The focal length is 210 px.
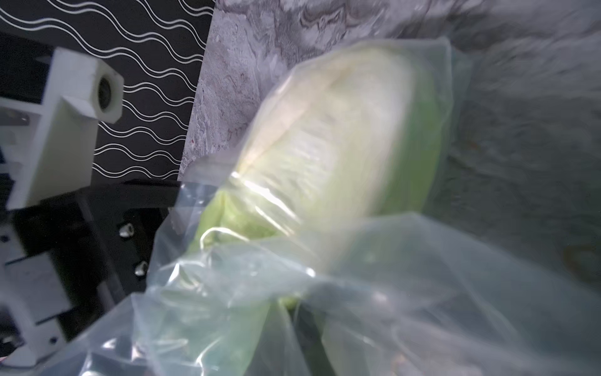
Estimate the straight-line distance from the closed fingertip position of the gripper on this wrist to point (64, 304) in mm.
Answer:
106

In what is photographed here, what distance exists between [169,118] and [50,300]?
420 millimetres

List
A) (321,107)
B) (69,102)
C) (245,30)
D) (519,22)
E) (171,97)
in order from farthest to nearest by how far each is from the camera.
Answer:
(171,97)
(245,30)
(69,102)
(519,22)
(321,107)

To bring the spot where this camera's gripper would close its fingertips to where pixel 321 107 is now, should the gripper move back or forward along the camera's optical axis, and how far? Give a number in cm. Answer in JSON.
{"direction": "back", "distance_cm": 2.6}

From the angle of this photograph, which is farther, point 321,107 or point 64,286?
point 64,286

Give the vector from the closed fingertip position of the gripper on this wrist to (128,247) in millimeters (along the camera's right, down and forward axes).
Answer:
(-89, -19, 19)

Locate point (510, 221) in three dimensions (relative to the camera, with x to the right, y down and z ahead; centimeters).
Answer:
(9.8, 1.5, 9.4)

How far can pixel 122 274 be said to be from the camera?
0.110 meters

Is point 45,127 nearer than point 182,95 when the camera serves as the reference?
Yes

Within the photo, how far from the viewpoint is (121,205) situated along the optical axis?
115 mm

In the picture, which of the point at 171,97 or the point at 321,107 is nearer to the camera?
the point at 321,107

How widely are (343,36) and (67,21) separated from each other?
42.4 cm

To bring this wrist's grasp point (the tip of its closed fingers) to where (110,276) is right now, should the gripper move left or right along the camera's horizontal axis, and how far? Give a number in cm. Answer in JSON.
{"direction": "left", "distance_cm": 9.5}

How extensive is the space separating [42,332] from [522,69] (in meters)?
0.243

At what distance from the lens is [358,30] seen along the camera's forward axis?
15.4cm

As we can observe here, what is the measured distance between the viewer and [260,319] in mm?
85

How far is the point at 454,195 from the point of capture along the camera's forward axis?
0.108 metres

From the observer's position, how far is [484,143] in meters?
0.101

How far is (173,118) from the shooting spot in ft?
1.475

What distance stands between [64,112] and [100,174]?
0.388 meters

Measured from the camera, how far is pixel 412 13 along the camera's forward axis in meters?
0.128

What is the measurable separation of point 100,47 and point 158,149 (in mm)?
180

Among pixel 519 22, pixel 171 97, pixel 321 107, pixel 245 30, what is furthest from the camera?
pixel 171 97

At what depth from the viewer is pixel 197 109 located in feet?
1.253

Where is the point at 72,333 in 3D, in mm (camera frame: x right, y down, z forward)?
(-104, 66, 100)

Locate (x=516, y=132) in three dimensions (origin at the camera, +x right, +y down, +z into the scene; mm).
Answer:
(101, -22, 94)

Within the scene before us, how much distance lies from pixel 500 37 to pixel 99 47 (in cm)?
50.2
